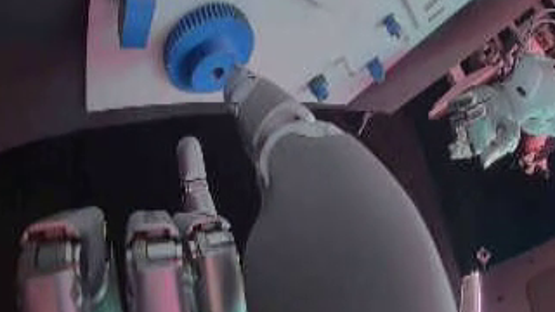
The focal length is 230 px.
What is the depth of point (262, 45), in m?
0.173
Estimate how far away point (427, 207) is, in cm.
161.2
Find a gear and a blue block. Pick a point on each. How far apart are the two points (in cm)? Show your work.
Gear: pixel (207, 49), depth ≈ 12.7 cm
Blue block: pixel (136, 7), depth ≈ 7.4 cm
Difference in the image plane ≈ 2.0 cm
Depth difference = 12.7 - 7.4 = 5.3 cm
Distance = sqrt(difference in the image plane^2 + depth difference^2) = sqrt(2.0^2 + 5.3^2) = 5.7 cm
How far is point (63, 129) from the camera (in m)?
0.140
